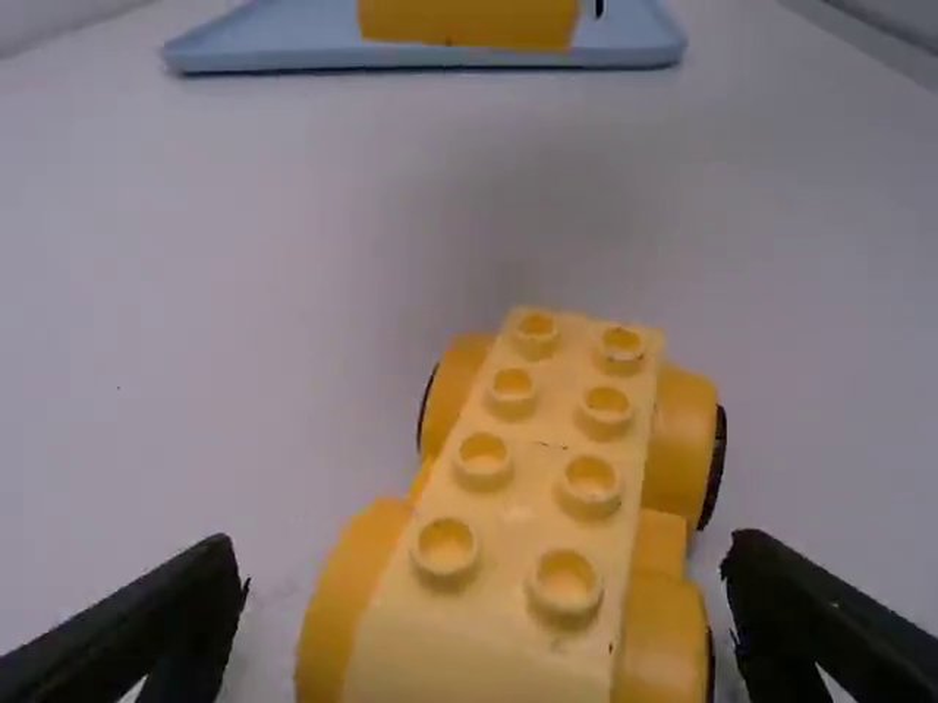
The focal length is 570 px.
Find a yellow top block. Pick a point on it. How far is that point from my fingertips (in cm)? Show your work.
Where the fingertips would meet: at (484, 564), depth: about 9.5 cm
Yellow top block: at (496, 604), depth: about 7.3 cm
Forward = object depth - fingertip depth = 7.3 - 9.5 = -2.2 cm
Right of the fingertips: about 0.1 cm
Down from the fingertips: about -0.3 cm
Total distance = sqrt(forward^2 + right^2 + down^2) = sqrt((-2.2)^2 + 0.1^2 + (-0.3)^2) = 2.2 cm
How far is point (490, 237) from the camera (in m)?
0.224
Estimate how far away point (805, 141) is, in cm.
29.2
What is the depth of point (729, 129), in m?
0.308
